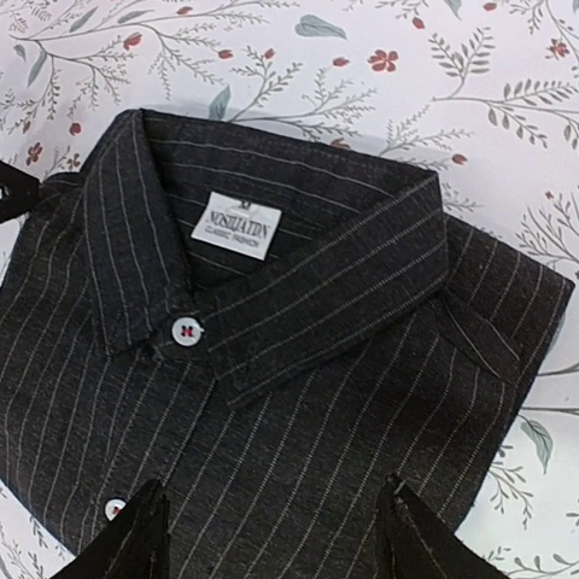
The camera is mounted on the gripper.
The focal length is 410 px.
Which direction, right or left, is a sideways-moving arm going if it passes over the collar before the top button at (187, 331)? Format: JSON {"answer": "left"}
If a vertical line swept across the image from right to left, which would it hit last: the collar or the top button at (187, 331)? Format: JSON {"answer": "the top button"}
